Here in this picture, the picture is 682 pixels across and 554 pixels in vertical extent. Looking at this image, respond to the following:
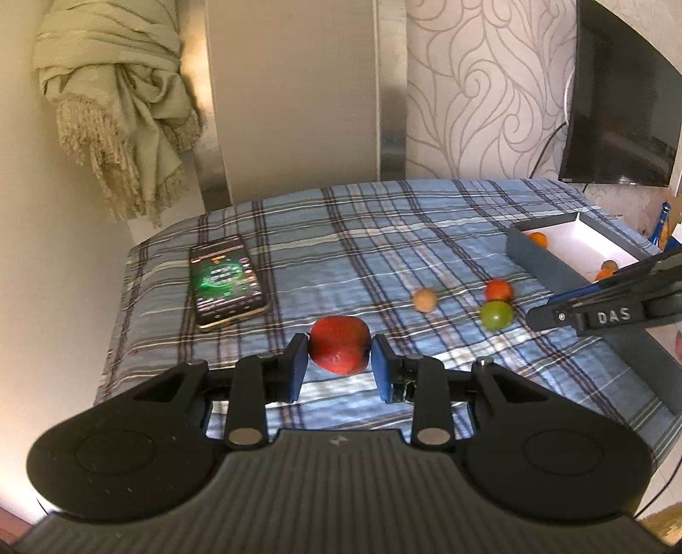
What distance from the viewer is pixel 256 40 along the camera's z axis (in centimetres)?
42.4

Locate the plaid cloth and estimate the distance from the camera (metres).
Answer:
(383, 221), 0.455 metres

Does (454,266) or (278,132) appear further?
(278,132)

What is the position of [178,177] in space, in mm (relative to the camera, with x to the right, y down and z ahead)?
(-260, -145, 452)

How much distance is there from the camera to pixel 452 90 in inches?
23.13

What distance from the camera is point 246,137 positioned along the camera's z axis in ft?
1.70

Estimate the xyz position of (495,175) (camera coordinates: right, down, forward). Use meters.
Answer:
(0.399, -0.237, 0.730)

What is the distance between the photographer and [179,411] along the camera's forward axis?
2.57 inches

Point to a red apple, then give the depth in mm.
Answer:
(339, 350), 145 mm

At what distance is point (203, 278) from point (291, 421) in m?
0.21

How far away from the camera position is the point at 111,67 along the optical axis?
0.28 meters

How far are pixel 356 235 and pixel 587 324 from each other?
1.030 feet

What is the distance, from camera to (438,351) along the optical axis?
0.26m

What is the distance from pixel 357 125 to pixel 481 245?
12.59 inches

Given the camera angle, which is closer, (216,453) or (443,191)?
(216,453)

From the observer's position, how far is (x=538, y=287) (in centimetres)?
32.2

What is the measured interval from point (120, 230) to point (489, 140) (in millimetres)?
822

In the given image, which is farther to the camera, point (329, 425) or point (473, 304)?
point (473, 304)

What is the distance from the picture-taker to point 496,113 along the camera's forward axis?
63.2 centimetres
